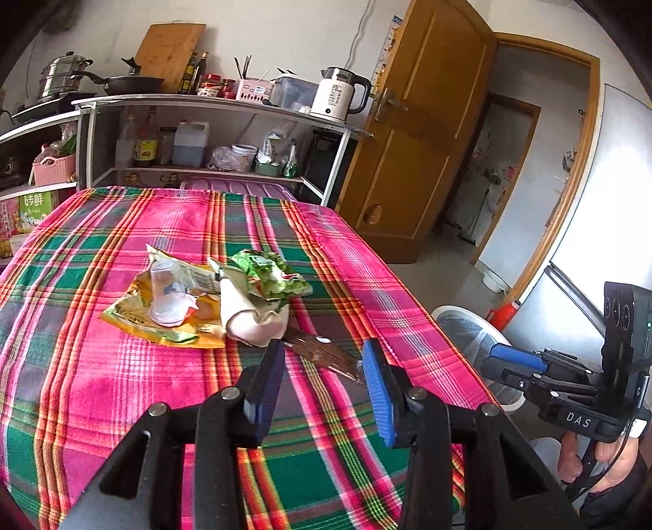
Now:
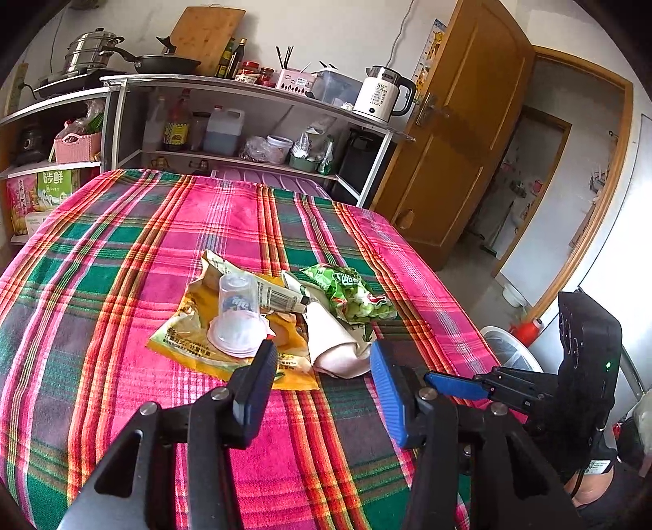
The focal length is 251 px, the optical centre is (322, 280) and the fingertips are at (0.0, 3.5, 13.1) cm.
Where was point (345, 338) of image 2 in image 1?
[245, 306]
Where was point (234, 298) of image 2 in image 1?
[174, 284]
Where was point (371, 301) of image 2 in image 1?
[284, 278]
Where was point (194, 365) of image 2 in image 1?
[131, 331]
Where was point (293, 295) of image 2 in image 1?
[208, 273]
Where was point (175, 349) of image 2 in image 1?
[119, 319]
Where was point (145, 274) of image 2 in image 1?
[107, 271]
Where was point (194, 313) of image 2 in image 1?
[137, 294]
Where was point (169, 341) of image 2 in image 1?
[115, 314]
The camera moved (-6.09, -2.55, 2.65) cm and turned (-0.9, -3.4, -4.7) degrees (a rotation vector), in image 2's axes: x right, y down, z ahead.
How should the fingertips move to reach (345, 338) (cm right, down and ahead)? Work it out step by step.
Same point in image 1: (245, 306)
Lens distortion: small
With the camera's turn undone = (245, 306) rotated by (0.9, 3.4, 4.7) degrees = (259, 296)
Shift in x = 259 - 345 = -86 px
Pixels from centre = 259 - 322 = -63 px
Depth = (focal length * move right - pixels from centre * move ahead) / shift = (251 * (-6.09) - (-63) * 2.65) / (-86) = (-1528.59 - (-166.95)) / (-86) = -1361.64 / (-86) = 15.8 cm
Right of the camera = (x - centre x) * depth / focal length = (345 - 322) * 15.8 / 251 = 1.4 cm
Down from the camera = (y - centre y) * depth / focal length = (338 - 280) * 15.8 / 251 = 3.7 cm
From the fingertips = (right, down, depth) - fingertips = (1.4, 3.7, 15.8) - (0.0, 3.5, 13.1) = (1.4, 0.2, 2.7) cm
Would the fingertips close on that exact spot? no
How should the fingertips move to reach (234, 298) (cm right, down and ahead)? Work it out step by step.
Same point in image 1: (174, 284)
Lens distortion: too large to triangulate
Depth by eye ~ 15.0 cm
Right of the camera ~ -5.5 cm
Down from the camera ~ 1.1 cm
From the fingertips = (right, down, depth) - fingertips = (-5.5, 1.1, 15.0) - (0.0, 3.5, 13.1) = (-5.5, -2.4, 1.9) cm
Would the fingertips close on that exact spot? no
